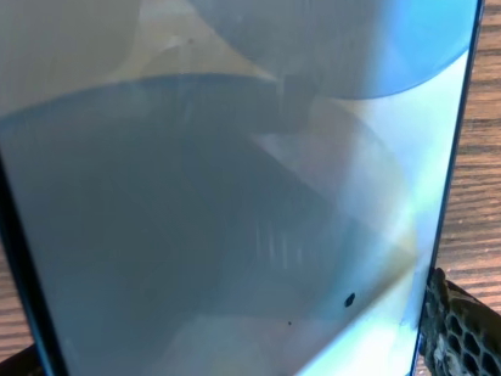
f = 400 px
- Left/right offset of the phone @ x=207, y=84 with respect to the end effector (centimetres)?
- 1.4 cm to the left
